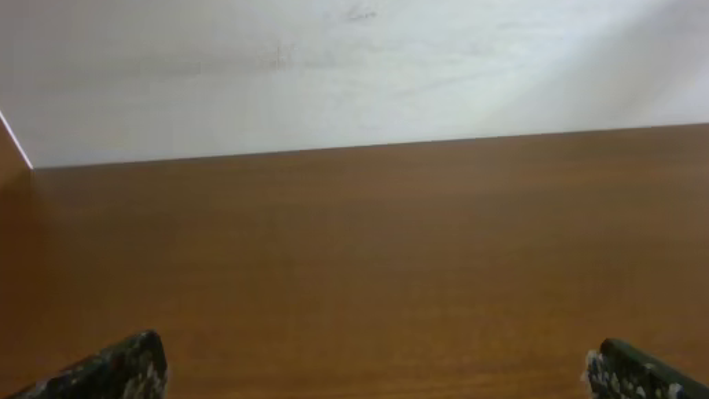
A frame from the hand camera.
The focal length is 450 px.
Query: How far from the camera would you say pixel (155, 147) is? Round it.
Result: Pixel (155, 147) sits about 66 cm away.
Query: How far from the camera would you say pixel (221, 39) is? Round it.
Result: Depth: 58 cm.
Query: Work out how far pixel (565, 224) is from the camera's viewpoint. Round it.
Result: Close to 41 cm.
Query: Estimate how far from the lens pixel (323, 365) is. Round it.
Result: It's 31 cm away.
Query: What is the distance between the camera and pixel (242, 352)? Round it.
Result: It's 32 cm away.
Query: Need depth of pixel (209, 253) from the camera. Round it.
Result: 44 cm from the camera.
